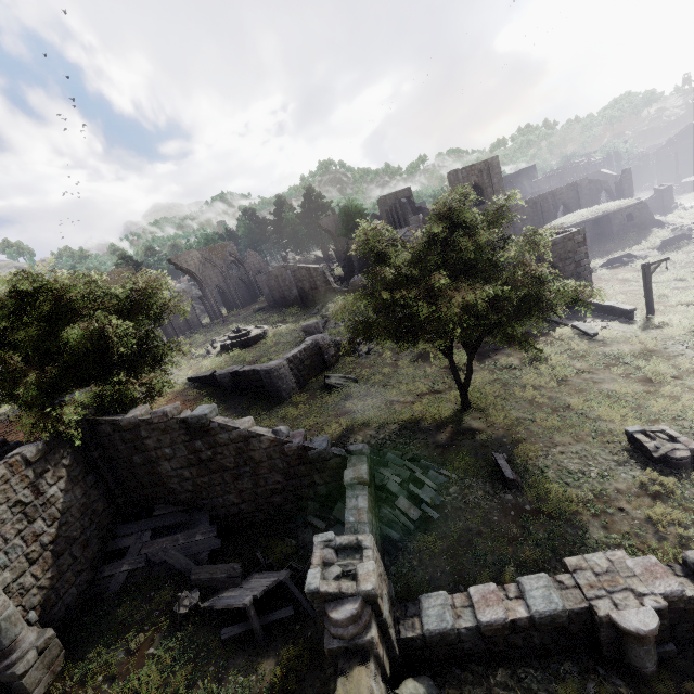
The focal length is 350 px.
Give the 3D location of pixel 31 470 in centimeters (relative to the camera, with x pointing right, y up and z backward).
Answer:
(-945, -369, -1041)

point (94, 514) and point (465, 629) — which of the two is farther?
point (94, 514)

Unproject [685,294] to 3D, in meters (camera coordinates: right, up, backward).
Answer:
(21.41, 3.32, -21.92)

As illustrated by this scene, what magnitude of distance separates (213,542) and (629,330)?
22487 mm

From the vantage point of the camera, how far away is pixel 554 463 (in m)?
12.3

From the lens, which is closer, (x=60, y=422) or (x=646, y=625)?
(x=646, y=625)

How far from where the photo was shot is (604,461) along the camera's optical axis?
11.9 metres

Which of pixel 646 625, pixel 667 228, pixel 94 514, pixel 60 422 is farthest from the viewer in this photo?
pixel 667 228

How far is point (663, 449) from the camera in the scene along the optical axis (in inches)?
442

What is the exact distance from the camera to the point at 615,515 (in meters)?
10.1

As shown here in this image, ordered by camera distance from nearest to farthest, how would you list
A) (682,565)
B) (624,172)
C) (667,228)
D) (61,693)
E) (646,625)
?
(646,625)
(682,565)
(61,693)
(667,228)
(624,172)

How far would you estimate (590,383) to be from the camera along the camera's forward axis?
16516mm

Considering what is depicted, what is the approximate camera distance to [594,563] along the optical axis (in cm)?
766

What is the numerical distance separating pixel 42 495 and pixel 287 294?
37413 millimetres

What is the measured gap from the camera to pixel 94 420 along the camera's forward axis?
12.1 m

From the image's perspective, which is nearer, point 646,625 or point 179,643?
point 646,625

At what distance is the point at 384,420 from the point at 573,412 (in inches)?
323

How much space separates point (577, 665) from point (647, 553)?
12.1 feet

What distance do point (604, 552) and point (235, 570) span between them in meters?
9.85

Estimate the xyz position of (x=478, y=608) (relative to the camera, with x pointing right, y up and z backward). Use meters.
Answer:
(2.84, -5.64, -7.47)

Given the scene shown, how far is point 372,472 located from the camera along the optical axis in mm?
12305

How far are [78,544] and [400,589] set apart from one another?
10.2 metres

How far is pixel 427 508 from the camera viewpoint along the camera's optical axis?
11.7 m
